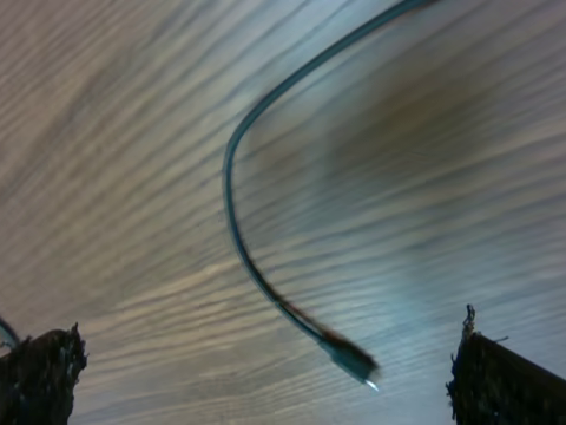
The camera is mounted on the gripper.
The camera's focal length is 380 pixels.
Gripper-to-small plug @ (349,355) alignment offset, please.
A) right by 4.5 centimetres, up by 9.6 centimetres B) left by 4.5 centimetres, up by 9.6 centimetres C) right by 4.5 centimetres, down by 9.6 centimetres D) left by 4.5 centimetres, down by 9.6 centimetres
C) right by 4.5 centimetres, down by 9.6 centimetres

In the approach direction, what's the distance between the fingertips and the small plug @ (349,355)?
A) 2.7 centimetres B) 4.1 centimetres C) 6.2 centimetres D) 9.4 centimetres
D) 9.4 centimetres

